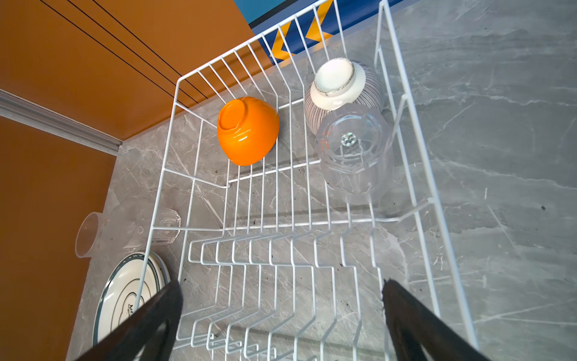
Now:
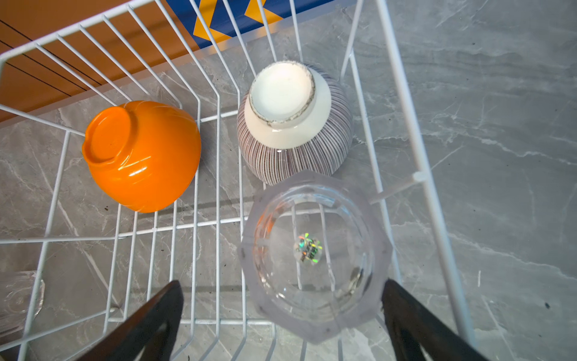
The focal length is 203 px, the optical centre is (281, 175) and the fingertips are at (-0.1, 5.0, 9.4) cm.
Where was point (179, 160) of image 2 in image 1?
[267, 132]
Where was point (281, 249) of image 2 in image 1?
[335, 141]
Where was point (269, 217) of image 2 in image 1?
[329, 128]
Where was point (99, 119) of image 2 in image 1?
[226, 106]
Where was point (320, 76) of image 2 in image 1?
[358, 64]
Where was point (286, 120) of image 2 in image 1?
[336, 90]
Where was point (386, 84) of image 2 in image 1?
[412, 68]
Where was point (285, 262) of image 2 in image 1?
[337, 146]
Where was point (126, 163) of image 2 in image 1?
[239, 132]
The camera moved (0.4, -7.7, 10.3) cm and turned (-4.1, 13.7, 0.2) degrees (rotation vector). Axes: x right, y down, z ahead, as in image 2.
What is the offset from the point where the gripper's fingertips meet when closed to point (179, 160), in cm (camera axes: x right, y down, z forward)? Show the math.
In image 1: (267, 132)
Lens distortion: small
With the camera's turn undone = (267, 132) rotated by (4.1, -13.7, -0.2) degrees = (215, 114)
Disparity in y = 114 - 160 = -46 px
Pixels from centre = 114 - 175 = -61 px
Depth = (focal length * move down - pixels from centre * move ahead) / disparity = (203 * (-7.7) - (-61) * 10.3) / (-46) = (-1563.1 - (-628.3)) / (-46) = -934.8 / (-46) = 20.3 cm
Right of the camera ~ -10.2 cm
Down from the camera ~ -1.3 cm
From the fingertips = (right, down, depth) - fingertips = (-10.2, -1.3, 20.3) - (-0.1, 5.0, 9.4) = (-10.1, -6.3, 10.9) cm
Between the fingers? no
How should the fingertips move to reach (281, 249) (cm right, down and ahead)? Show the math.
In image 1: (335, 141)
Lens distortion: small
With the camera's turn undone = (335, 141) rotated by (4.1, -13.7, -0.2) degrees = (285, 127)
Disparity in y = 127 - 249 = -122 px
Pixels from centre = 127 - 175 = -48 px
Depth = (focal length * move down - pixels from centre * move ahead) / disparity = (203 * (-7.7) - (-48) * 10.3) / (-122) = (-1563.1 - (-494.4)) / (-122) = -1068.7 / (-122) = 8.8 cm
Right of the camera ~ 0.0 cm
Down from the camera ~ 3.0 cm
From the fingertips = (right, down, depth) - fingertips = (0.0, 3.0, 8.8) - (-0.1, 5.0, 9.4) = (0.1, -2.0, -0.6) cm
Between the fingers? no
